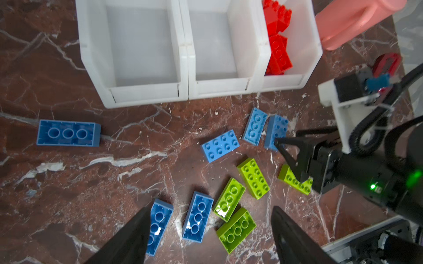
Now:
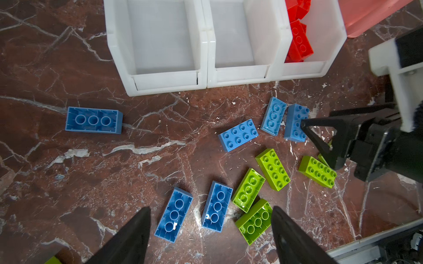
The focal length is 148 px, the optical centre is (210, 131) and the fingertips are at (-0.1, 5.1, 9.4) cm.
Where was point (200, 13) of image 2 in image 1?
[179, 28]
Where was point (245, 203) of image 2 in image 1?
[226, 212]
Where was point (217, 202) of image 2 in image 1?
[197, 213]
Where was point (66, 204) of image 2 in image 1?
[39, 220]
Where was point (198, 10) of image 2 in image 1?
[178, 24]
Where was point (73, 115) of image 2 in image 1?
[45, 128]
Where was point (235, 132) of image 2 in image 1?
[216, 143]
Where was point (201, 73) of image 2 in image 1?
[182, 85]
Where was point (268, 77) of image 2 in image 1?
[249, 89]
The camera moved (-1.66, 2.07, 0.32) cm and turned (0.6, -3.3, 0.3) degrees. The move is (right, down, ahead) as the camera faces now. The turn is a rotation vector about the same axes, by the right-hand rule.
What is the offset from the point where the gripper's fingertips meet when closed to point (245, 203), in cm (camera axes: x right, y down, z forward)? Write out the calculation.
In image 1: (226, 212)
Lens distortion: small, but non-square pixels can throw off triangulation
Depth ≈ 25.6 cm
Right of the camera ≈ 6.1 cm
Down from the camera ≈ 11.7 cm
Offset = (right, down, depth) − fingertips = (6.1, 11.7, 25.6) − (-0.1, 5.1, 9.4) = (6.2, 6.6, 16.2) cm
Between the fingers? no
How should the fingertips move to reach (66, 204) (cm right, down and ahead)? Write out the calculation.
In image 1: (39, 220)
Lens distortion: small
With the camera's turn undone = (39, 220) rotated by (-0.6, 3.3, -0.3) degrees = (57, 217)
Disparity in y = 217 − 204 = 13 px
Pixels from centre = 217 − 131 = 86 px
Depth = (focal length × move down − pixels from centre × move ahead) / disparity = (148 × 2.07 − 86 × 0.32) / 13 = (306.36 − 27.52) / 13 = 278.84 / 13 = 21.4 cm
Right of the camera ≈ -20.9 cm
Down from the camera ≈ 9.8 cm
Offset = (right, down, depth) − fingertips = (-20.9, 9.8, 21.4) − (-0.1, 5.1, 9.4) = (-20.8, 4.7, 12.0) cm
Between the fingers? no
